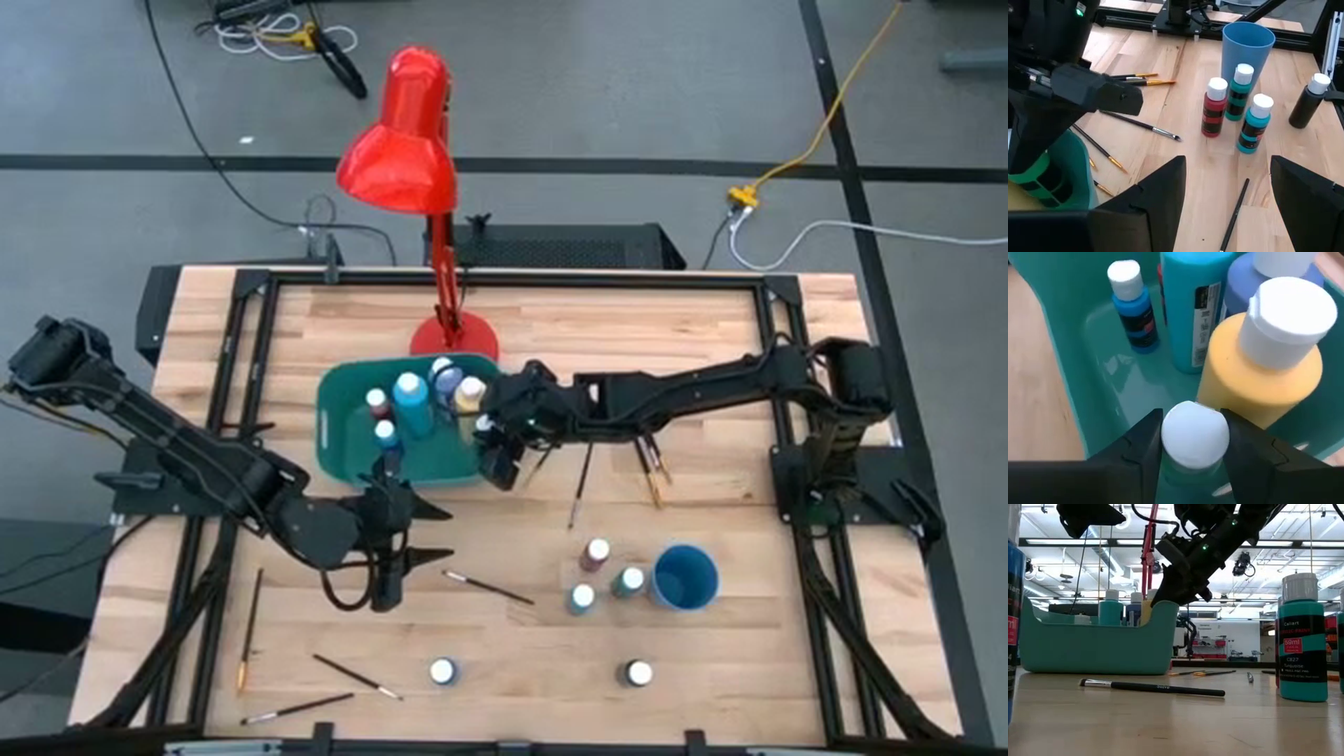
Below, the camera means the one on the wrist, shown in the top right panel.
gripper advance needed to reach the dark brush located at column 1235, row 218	0.135 meters
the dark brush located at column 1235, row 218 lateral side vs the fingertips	Right
